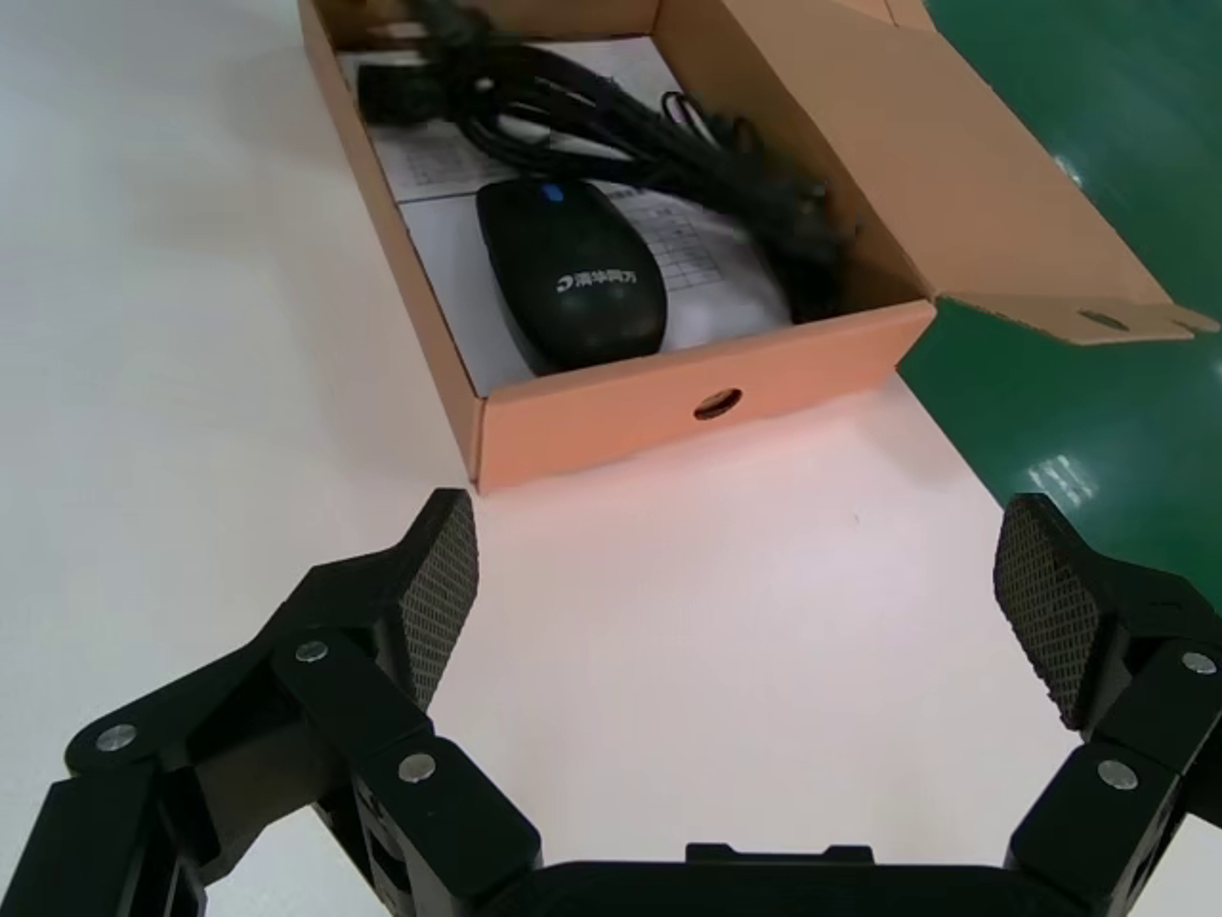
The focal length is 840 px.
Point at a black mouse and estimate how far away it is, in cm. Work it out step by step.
Position in the image: (571, 258)
Endpoints: (502, 286), (648, 249)
Apparent span = √((648 − 502)² + (286 − 249)²) = 151 px
Real span ≈ 5.6 cm
Depth = focal length × real span / apparent span = 840 × 5.6 / 151 = 31.2 cm
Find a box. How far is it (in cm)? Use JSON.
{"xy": [863, 100], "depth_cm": 40.1}
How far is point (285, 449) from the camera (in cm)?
28.3
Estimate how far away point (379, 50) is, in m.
0.38
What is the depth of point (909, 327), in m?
0.33
